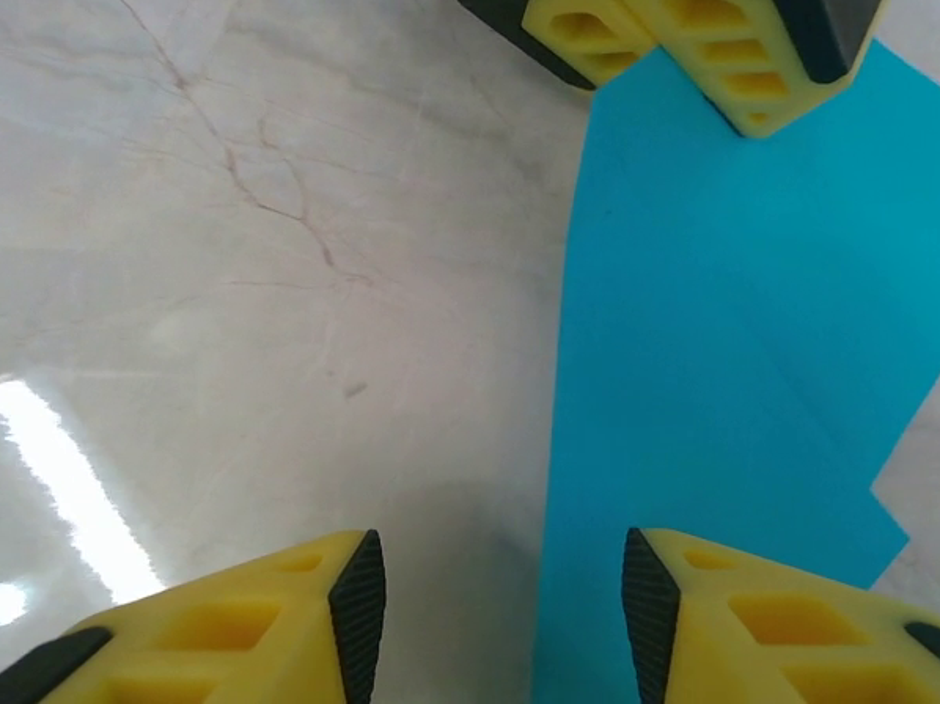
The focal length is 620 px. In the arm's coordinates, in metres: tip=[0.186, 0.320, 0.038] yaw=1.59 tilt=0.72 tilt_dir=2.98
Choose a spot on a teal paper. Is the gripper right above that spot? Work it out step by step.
Teal paper: at (772, 296)
Where the gripper would land: (481, 545)
Offset right in the image ≈ 0.064 m
Offset up in the image ≈ 0.051 m
Image right, in the arm's axes = (cos(yaw), sin(yaw)) = (cos(1.59), sin(1.59)) = (-0.019, 1.000)
Image up, in the arm's axes = (-sin(yaw), cos(yaw)) = (-1.000, -0.019)
Move = offset right × image right + offset up × image up = 0.064 × (-0.019, 1.000) + 0.051 × (-1.000, -0.019) = (-0.052, 0.063) m
Goal = tip + move = (0.186, 0.320) + (-0.052, 0.063) = (0.134, 0.383) m
Length of the move = √((-0.052)² + 0.063²) = 0.082 m
Lined up (within 0.02 m)? 0.082 ≥ 0.02, so no
